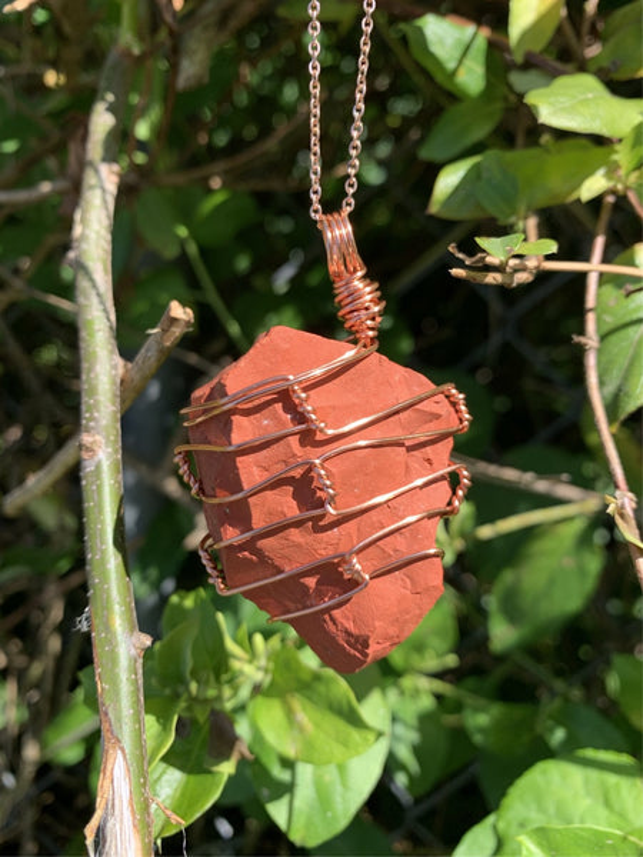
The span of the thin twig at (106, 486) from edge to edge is 0.6cm.
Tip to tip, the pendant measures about 6.4cm.
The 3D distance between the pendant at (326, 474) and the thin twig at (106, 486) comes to 4.4cm.
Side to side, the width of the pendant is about 3.8cm.
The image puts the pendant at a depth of 19.6cm.
